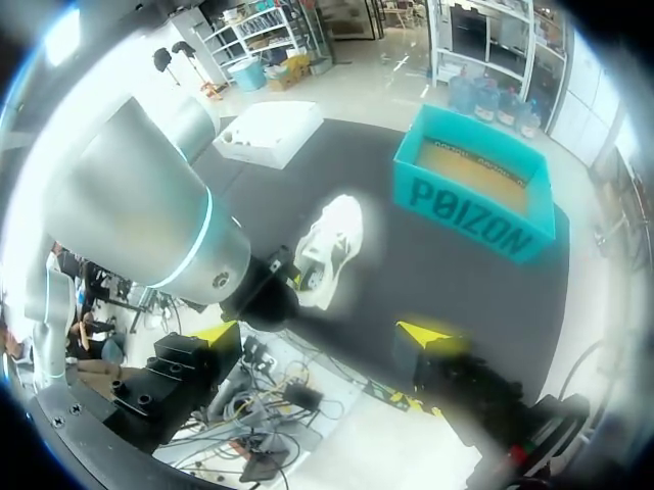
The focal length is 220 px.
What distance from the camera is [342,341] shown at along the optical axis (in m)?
0.440

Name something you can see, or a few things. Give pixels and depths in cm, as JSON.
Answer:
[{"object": "shoebox", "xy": [475, 199], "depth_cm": 33.7}, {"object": "shoe", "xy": [332, 246], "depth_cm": 44.2}]

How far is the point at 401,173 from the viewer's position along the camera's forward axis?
0.423 metres

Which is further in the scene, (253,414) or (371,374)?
(253,414)

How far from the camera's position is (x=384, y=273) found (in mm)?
475

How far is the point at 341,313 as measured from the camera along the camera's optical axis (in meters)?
0.466

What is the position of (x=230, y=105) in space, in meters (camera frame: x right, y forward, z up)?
(-1.555, 2.932, 2.480)

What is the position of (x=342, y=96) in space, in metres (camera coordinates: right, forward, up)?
(0.281, 2.140, 1.835)

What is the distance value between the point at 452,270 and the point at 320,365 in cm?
86.8

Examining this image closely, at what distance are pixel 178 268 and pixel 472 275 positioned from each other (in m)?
0.541

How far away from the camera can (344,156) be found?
0.647 meters

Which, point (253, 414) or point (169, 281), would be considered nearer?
point (169, 281)

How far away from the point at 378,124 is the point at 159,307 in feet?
8.980

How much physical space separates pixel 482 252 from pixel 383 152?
1.377 ft

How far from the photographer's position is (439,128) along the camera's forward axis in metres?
0.503

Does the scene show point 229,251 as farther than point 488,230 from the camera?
No

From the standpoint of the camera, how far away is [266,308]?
0.808ft

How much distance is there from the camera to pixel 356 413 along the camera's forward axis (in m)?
0.910
